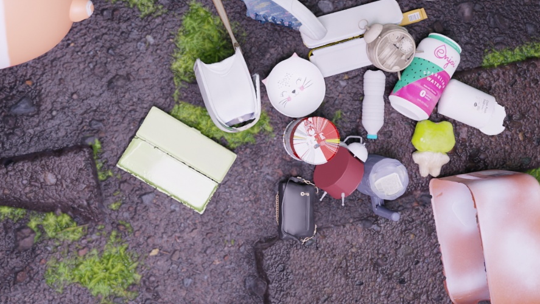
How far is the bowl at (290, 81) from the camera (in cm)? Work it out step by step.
Endpoints: (274, 66), (317, 109)
Actual size ≈ 11.9 cm
Size in pixels = √((317 − 274)² + (109 − 66)²) = 61 px
Focal length ≈ 560 px
Depth = focal length × actual size / size in pixels = 560 × 11.9 / 61 = 109.2 cm
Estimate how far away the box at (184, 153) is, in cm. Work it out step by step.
Endpoints: (135, 133), (221, 182)
Actual size ≈ 18.7 cm
Size in pixels = √((221 − 135)² + (182 − 133)²) = 99 px
Depth = focal length × actual size / size in pixels = 560 × 18.7 / 99 = 105.8 cm
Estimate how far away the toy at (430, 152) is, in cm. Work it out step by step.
Endpoints: (433, 121), (433, 176)
Actual size ≈ 11.3 cm
Size in pixels = 176 − 121 = 55 px
Depth = focal length × actual size / size in pixels = 560 × 11.3 / 55 = 115.1 cm
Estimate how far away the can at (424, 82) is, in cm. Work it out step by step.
Endpoints: (448, 37), (404, 116)
Actual size ≈ 18.2 cm
Size in pixels = √((448 − 404)² + (116 − 37)²) = 90 px
Depth = focal length × actual size / size in pixels = 560 × 18.2 / 90 = 113.2 cm
